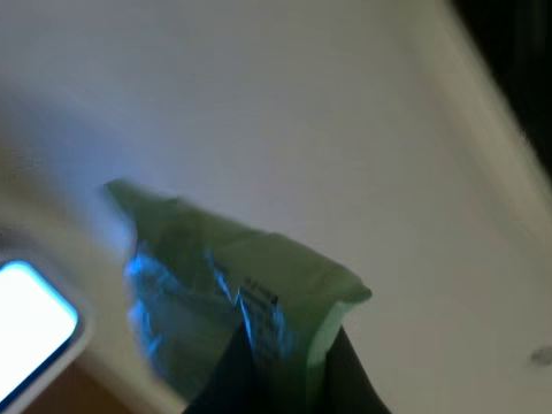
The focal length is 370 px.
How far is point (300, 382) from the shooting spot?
0.06m

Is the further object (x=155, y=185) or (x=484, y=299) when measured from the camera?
(x=484, y=299)

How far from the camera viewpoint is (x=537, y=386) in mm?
390

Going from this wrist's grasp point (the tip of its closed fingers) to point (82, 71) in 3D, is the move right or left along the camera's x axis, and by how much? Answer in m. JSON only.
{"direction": "left", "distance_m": 0.125}

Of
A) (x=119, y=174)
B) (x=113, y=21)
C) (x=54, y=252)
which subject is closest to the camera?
(x=113, y=21)

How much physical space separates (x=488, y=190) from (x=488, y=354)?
0.16 meters

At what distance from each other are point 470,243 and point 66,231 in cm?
36.0

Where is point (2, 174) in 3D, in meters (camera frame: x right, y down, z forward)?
(-0.203, -0.024, 0.279)

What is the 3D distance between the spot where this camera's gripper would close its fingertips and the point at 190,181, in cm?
19.1

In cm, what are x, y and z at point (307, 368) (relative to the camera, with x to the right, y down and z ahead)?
(0.6, 2.9, 6.6)

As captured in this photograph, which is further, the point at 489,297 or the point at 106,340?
the point at 489,297

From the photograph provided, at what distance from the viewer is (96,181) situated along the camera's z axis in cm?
27.0

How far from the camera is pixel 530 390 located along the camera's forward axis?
1.268 feet

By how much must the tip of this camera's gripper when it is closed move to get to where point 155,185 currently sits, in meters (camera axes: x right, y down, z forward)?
(-0.087, -0.050, 0.171)

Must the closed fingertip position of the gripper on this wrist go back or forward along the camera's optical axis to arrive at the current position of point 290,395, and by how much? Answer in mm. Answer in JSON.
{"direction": "back", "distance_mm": 28}

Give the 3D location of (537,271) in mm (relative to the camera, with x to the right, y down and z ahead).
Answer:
(287, 71, 399)

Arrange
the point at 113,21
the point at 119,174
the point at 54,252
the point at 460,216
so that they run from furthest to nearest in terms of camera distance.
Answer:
the point at 460,216 → the point at 54,252 → the point at 119,174 → the point at 113,21

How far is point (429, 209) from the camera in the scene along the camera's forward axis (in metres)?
0.34

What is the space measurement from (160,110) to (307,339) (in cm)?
22.0

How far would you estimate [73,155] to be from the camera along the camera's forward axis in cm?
26.4

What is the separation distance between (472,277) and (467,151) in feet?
0.40

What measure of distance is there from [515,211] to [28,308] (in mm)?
446

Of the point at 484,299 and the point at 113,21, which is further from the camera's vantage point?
the point at 484,299

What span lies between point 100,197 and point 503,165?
1.246 feet

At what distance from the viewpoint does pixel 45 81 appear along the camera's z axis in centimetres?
24.3

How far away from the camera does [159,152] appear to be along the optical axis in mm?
258

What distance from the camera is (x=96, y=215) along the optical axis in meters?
0.28
